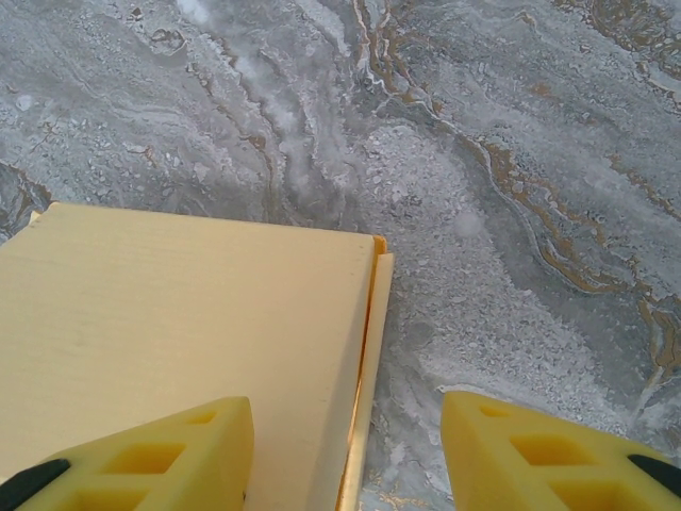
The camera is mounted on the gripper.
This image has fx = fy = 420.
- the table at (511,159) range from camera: 19.3 centimeters
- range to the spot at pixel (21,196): 23.3 centimeters
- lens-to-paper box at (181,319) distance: 13.0 centimeters
